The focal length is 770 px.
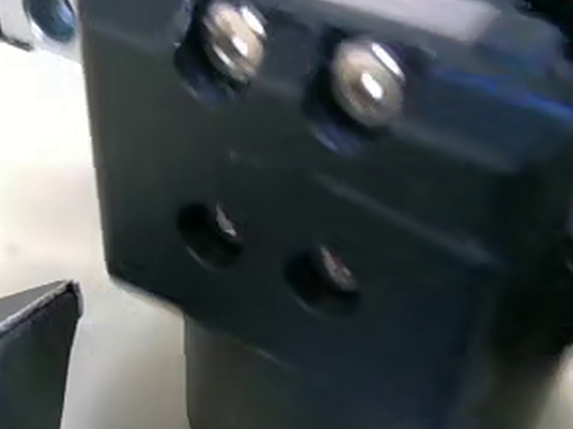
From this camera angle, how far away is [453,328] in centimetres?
5.5

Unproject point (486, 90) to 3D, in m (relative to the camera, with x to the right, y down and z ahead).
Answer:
(0.013, -0.008, 0.049)

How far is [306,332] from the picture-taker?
6.2cm

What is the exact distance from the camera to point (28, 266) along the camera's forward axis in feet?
0.41

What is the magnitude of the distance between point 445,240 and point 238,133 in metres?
0.02

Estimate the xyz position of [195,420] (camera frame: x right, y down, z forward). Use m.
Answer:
(-0.012, 0.027, 0.098)

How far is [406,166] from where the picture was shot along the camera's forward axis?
0.05m

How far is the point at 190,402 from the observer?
3.93 inches

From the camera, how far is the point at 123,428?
10.2 centimetres

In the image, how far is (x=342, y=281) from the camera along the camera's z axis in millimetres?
61

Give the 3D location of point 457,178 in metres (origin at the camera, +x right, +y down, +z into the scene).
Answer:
(0.011, -0.002, 0.050)

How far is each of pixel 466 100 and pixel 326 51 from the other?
0.01 m

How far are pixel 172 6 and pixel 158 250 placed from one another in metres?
0.02

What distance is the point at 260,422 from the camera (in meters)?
0.08

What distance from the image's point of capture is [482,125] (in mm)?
49
